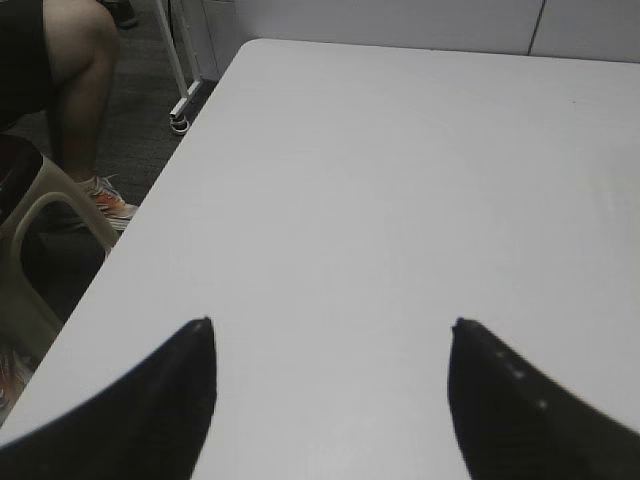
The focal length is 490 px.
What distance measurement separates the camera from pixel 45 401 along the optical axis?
1.165 ft

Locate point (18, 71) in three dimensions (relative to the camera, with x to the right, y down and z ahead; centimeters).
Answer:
(-53.4, -27.1, 86.8)

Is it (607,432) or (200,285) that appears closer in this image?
(607,432)

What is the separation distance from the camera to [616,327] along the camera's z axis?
0.39 m

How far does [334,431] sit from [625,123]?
1.535ft

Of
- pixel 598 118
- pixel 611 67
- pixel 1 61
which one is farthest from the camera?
pixel 1 61

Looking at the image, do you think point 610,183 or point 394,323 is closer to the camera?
point 394,323

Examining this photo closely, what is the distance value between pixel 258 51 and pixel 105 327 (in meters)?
0.43

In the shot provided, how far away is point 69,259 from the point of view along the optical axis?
1.20 m

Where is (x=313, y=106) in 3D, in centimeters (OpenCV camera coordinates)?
(-1.1, -14.3, 58.7)

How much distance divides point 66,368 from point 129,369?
47 millimetres

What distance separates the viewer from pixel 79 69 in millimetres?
951

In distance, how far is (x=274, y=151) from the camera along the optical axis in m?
0.53

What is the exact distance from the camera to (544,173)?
0.50 m

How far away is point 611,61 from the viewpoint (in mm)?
633

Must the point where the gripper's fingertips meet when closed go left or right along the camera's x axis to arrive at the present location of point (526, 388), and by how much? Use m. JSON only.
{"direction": "right", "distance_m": 0.033}

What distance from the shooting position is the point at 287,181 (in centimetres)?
50.2

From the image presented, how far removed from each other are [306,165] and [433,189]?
0.13 m

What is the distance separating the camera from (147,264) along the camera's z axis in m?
0.43

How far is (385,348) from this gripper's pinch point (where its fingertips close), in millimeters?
268

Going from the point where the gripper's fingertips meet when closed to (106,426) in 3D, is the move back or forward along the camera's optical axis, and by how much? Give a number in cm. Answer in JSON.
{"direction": "back", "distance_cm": 4.6}

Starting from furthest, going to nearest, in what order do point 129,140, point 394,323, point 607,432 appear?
1. point 129,140
2. point 394,323
3. point 607,432

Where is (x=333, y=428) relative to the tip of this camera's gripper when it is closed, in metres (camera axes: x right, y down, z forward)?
(0.005, 0.107, 0.219)

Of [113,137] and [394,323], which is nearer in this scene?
[394,323]

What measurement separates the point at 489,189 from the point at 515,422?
0.43 metres

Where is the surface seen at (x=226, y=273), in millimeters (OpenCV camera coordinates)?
(-84, 41, 426)

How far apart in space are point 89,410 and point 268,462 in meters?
0.28
